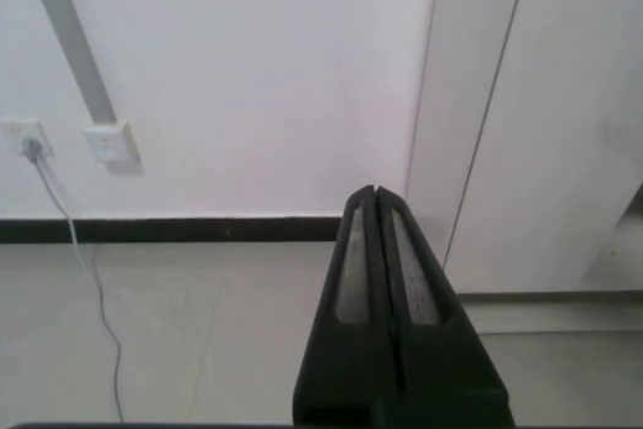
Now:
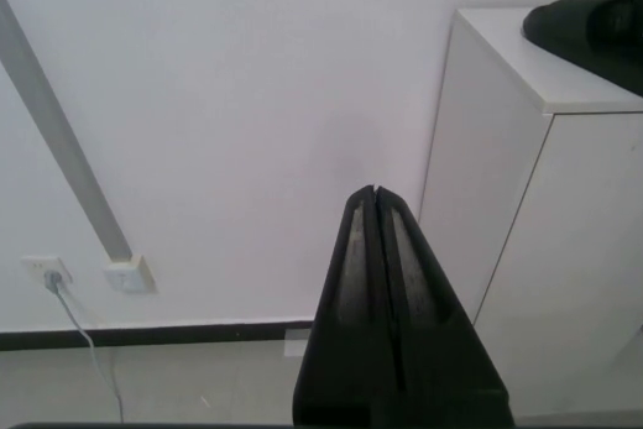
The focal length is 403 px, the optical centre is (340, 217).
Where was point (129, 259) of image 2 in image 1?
[112, 122]
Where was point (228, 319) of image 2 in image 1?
[217, 212]
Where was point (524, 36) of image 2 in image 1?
out of view
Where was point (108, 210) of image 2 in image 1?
[92, 56]
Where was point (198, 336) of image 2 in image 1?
[186, 234]
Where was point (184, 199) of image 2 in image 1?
[173, 45]
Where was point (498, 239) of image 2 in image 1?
out of view
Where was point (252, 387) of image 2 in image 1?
[242, 283]
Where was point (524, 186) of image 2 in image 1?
out of view
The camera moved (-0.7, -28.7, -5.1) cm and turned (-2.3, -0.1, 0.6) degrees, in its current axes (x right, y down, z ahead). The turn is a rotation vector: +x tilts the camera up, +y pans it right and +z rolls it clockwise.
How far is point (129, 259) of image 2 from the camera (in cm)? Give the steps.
Match in image 1: (112, 122)
Lens distortion: small
Corrected for the turn = (112, 122) rotated by (2.3, 0.1, -0.6) degrees = (110, 107)
Shift in y = 107 - 259 = -152 px
Pixels from centre = 107 - 217 = -110 px
Depth = (focal length × move down - pixels from centre × move ahead) / shift = (403 × (-28.7) - (-110) × (-5.1)) / (-152) = (-11566.1 - 561) / (-152) = -12127.1 / (-152) = 79.8 cm
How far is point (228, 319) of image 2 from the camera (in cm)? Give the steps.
Match in image 1: (217, 212)
Lens distortion: small
Corrected for the turn = (217, 212) rotated by (2.3, 0.1, -0.6) degrees = (217, 197)
Shift in y = 197 - 319 = -122 px
Pixels from centre = 197 - 217 = -20 px
Depth = (focal length × move down - pixels from centre × move ahead) / shift = (403 × (-28.7) - (-20) × (-5.1)) / (-122) = (-11566.1 - 102) / (-122) = -11668.1 / (-122) = 95.6 cm
